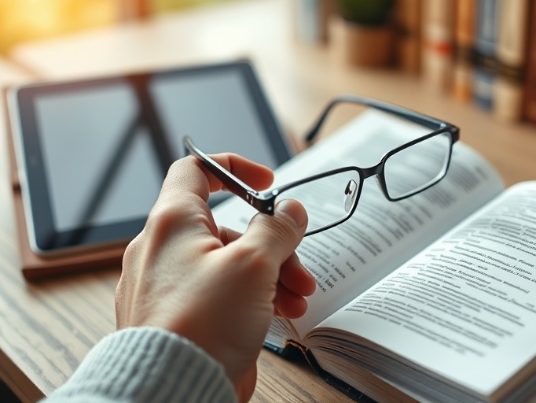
| 3D dist the tablet at (128, 146) to the tablet case at (67, 260) (millimeters) | 136 |
| sensor-to-tablet distance (millimeters) | 1005 |
| depth reading for the tablet case at (67, 260) (millimeters) | 908 |
| pixel (178, 92) z-depth (millimeters) | 1067 |
| sensor-to-pixel (240, 308) distance (millimeters) | 700 |
| camera-to-pixel (323, 329) distance (millimeters) | 767 |
| straight-line distance pixel (323, 329) to pixel (420, 200) (millimeters) | 156 |
| distance from camera to pixel (420, 200) (millimeters) | 880 |
